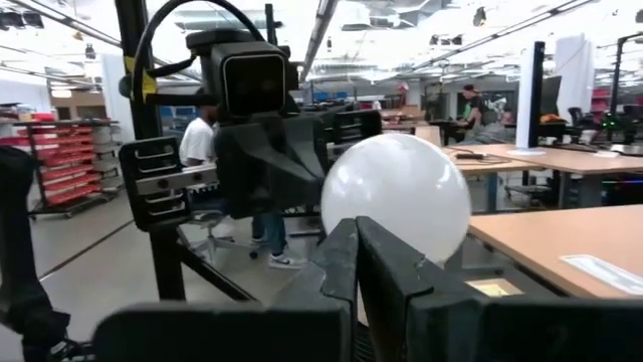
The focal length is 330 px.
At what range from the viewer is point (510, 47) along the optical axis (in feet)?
15.526

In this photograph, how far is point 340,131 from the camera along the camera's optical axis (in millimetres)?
255

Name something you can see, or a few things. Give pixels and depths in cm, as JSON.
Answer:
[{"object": "globe", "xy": [403, 191], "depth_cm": 12.7}]

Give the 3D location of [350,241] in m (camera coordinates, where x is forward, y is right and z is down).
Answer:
(0.085, 0.008, 0.017)

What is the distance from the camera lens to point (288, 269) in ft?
7.661

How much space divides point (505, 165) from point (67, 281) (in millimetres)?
3060

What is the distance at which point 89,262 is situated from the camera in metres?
2.576

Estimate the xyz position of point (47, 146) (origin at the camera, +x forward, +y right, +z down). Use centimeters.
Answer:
(350.9, -297.5, -33.8)

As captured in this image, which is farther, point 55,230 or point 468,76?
point 468,76

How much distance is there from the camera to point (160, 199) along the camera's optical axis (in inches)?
7.99

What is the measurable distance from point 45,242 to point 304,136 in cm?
385.7

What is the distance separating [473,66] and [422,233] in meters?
5.556

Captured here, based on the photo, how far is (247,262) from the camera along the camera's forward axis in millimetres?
2479

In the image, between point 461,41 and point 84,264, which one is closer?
point 84,264

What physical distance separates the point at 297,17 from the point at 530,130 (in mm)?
2794

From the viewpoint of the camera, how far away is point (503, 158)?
221.1 centimetres

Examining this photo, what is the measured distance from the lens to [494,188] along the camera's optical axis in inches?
121.45

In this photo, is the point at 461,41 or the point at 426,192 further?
the point at 461,41
